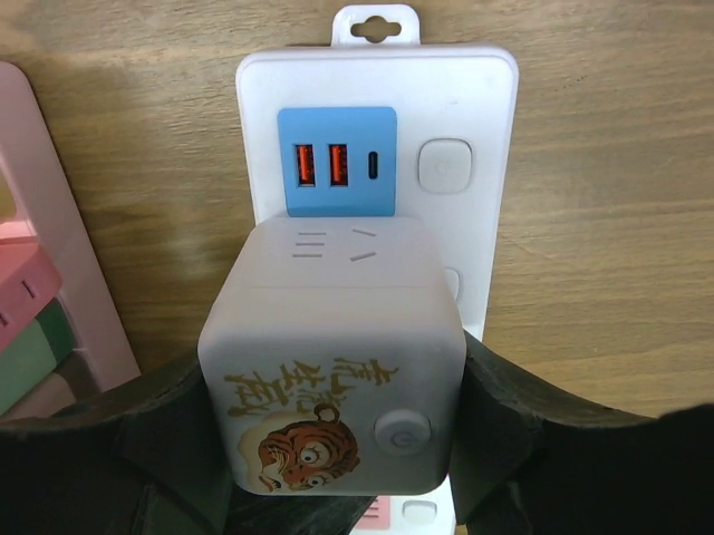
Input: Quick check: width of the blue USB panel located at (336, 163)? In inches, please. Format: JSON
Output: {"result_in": 1.3}
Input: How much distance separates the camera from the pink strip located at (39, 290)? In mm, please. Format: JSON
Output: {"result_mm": 140}
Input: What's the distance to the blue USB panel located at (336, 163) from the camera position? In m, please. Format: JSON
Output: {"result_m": 0.127}
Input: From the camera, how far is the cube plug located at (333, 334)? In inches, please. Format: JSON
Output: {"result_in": 3.5}
